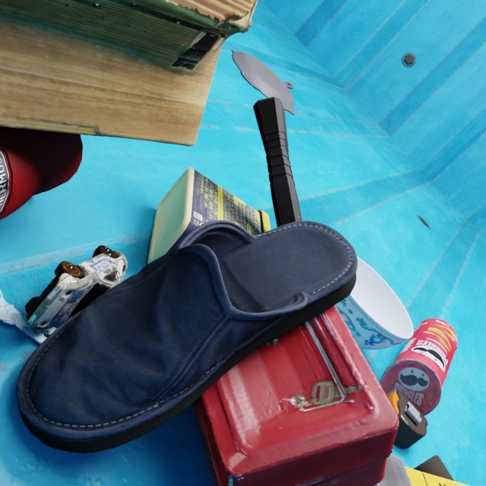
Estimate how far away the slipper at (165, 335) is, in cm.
43.7
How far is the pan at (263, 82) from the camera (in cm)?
160.2
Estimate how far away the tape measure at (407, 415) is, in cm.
74.1
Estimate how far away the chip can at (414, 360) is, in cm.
87.7
